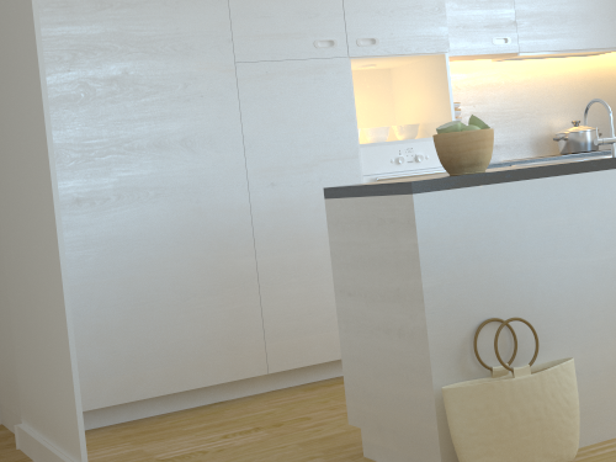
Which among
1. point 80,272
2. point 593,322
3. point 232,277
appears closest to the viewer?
point 593,322

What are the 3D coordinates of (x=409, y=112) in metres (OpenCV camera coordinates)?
(0.56, -0.65, 5.95)

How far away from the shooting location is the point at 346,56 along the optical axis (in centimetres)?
529

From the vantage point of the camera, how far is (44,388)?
4152mm

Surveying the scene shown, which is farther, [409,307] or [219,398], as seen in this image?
[219,398]

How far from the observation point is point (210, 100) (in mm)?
4980

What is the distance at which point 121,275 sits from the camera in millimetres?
4804

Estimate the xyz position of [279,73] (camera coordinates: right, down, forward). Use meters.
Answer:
(-0.14, -0.75, 5.13)

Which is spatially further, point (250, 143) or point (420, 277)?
point (250, 143)

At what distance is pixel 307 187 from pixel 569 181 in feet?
5.92

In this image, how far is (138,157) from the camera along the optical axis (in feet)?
15.9

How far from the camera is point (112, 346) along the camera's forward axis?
15.7 feet

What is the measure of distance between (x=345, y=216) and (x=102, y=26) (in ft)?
5.44

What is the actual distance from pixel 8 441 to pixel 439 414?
2214 mm

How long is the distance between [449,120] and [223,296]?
1536mm

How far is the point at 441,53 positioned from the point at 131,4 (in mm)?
1649

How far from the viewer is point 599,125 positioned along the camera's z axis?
675 centimetres

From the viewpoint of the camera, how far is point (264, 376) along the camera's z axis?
520cm

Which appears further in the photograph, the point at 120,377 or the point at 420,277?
the point at 120,377

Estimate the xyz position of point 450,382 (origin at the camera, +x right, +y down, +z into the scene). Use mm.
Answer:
(445, 472, 3414)

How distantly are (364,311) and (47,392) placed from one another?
4.13 ft

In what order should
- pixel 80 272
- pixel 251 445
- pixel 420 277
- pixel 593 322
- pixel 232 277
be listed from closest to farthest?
pixel 420 277, pixel 593 322, pixel 251 445, pixel 80 272, pixel 232 277

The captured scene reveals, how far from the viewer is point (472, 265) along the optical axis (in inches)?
136
